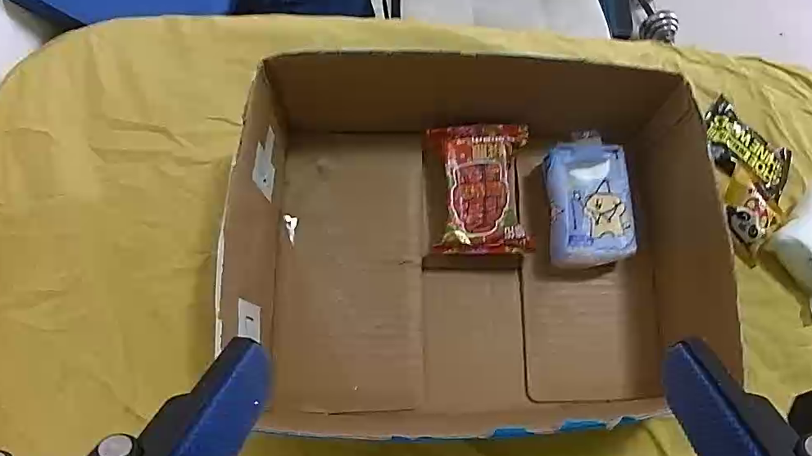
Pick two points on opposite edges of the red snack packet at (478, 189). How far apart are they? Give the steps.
Real size: about 11.7 cm
Endpoints: (476, 124), (481, 254)
Apparent size = sqrt((481 - 476)^2 + (254 - 124)^2) = 130 px
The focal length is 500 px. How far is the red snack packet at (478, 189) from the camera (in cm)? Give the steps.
Depth = focal length * real size / apparent size = 500 * 11.7 / 130 = 45.0 cm
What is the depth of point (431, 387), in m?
0.41
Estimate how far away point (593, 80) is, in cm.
41.6
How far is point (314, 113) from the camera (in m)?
0.44
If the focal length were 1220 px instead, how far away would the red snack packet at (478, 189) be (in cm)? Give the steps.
Depth = focal length * real size / apparent size = 1220 * 11.7 / 130 = 109.8 cm
